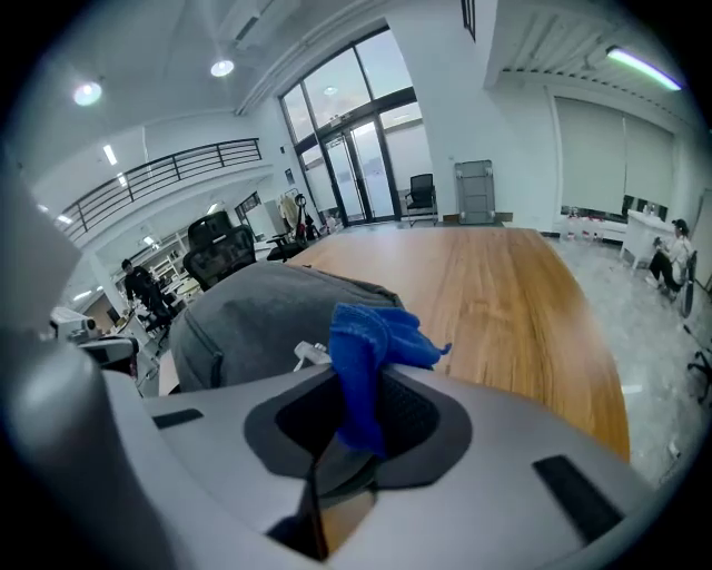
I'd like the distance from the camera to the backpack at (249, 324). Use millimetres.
Maybe 169 mm.
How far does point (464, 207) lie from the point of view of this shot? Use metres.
Roughly 2.666 m.
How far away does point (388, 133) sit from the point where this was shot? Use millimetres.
Point (388, 133) sits about 2955 mm away.
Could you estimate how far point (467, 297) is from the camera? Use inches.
It's 11.1 in away.
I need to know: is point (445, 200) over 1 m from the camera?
yes
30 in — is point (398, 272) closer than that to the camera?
yes
